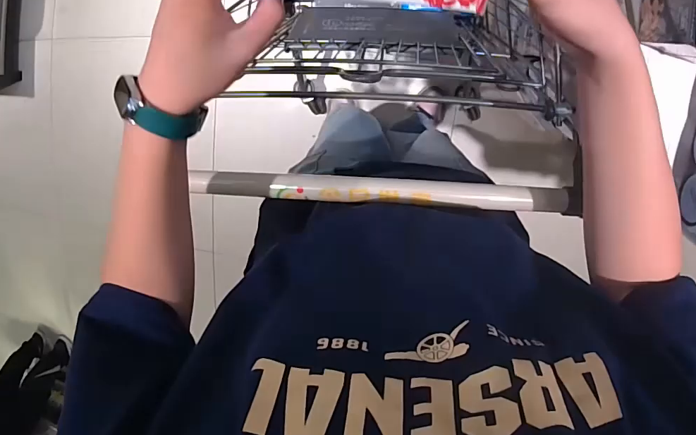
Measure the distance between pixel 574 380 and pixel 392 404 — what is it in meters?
0.107

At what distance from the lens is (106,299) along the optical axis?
0.310 metres

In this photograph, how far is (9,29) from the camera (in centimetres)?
120.9

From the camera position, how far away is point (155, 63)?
0.244m

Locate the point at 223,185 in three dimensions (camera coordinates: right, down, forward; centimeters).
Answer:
(-13.6, -3.4, 46.1)

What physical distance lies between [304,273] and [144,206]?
0.143 meters

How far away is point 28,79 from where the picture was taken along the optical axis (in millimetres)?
1361

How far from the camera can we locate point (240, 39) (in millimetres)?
248

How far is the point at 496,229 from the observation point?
41.1 centimetres

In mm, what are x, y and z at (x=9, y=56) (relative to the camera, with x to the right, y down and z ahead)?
(-1364, -621, 1254)

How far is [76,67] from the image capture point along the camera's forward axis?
1.374m

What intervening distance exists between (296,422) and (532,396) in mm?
125

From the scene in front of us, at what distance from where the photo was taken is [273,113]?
132.6cm

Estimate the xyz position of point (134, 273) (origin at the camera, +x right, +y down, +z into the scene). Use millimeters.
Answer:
(-167, 45, 309)

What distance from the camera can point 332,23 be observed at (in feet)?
2.040
